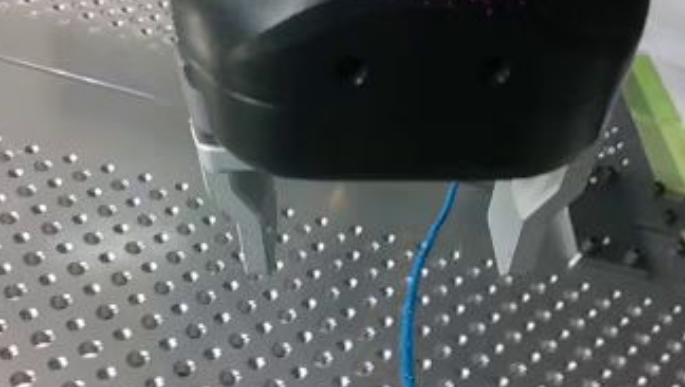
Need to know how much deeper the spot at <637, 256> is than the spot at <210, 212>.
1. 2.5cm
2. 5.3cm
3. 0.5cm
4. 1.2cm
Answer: 2
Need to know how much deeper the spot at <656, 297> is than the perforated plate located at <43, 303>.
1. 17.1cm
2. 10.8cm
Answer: 2
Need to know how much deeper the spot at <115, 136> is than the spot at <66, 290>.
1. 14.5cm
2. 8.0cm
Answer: 2
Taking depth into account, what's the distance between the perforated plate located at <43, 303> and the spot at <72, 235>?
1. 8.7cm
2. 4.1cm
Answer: 2
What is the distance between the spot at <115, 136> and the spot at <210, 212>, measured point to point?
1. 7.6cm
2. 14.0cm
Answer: 1
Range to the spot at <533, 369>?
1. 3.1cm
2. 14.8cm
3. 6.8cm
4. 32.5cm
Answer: 4
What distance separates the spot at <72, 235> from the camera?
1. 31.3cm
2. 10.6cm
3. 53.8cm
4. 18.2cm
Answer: 1
